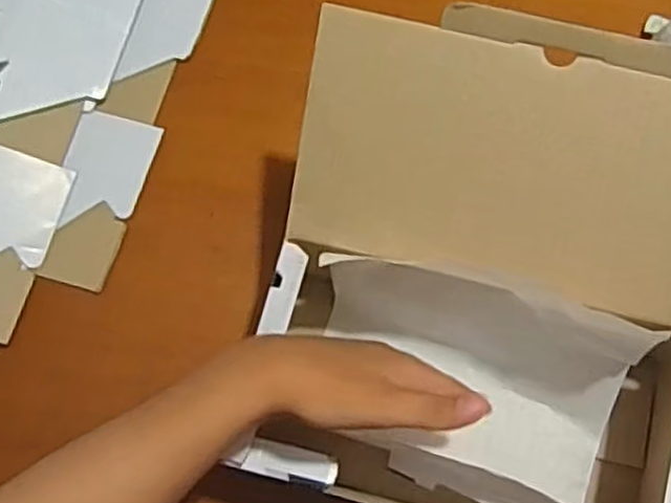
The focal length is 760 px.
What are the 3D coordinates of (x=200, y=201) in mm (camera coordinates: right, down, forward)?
(-106, -39, 607)

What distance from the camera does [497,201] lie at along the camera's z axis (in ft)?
1.50

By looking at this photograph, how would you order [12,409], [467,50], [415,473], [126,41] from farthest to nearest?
[126,41]
[12,409]
[415,473]
[467,50]

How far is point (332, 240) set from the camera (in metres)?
0.48

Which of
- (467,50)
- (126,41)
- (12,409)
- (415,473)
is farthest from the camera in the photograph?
(126,41)

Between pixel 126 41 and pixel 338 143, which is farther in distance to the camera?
pixel 126 41

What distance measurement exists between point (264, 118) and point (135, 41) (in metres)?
0.12

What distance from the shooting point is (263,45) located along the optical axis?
2.103ft

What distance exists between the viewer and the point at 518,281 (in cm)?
46.7

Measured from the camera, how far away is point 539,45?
423mm

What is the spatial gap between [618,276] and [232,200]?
302 millimetres

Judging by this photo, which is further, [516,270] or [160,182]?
[160,182]

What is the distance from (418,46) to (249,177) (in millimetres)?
220

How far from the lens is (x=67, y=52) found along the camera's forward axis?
62.2 centimetres

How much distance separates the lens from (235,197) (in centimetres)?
60.8

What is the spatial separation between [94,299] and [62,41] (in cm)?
21.0

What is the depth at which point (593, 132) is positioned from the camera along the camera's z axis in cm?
43.6

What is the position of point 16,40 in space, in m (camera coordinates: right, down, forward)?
(-0.248, -0.164, 0.611)

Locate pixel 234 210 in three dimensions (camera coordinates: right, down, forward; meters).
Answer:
(-0.079, -0.033, 0.607)

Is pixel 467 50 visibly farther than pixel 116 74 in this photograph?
No

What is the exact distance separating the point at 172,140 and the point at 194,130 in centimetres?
1.9

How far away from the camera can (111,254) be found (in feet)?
1.95

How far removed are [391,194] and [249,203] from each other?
0.18 meters
